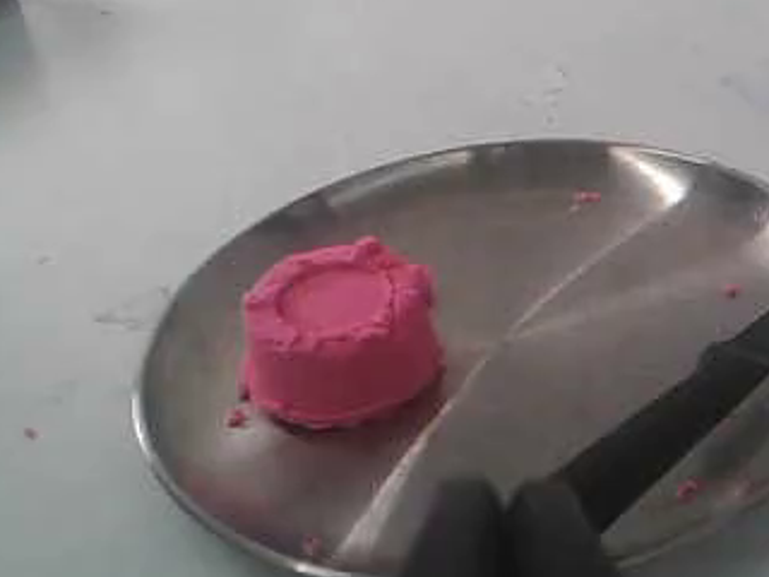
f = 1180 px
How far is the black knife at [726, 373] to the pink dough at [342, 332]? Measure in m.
approx. 0.132 m

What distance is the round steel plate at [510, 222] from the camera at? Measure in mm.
approx. 528 mm

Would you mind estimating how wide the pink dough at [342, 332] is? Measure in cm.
approx. 6.8 cm

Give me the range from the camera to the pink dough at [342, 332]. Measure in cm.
approx. 40.9 cm

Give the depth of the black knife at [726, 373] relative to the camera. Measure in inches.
approx. 15.8 in

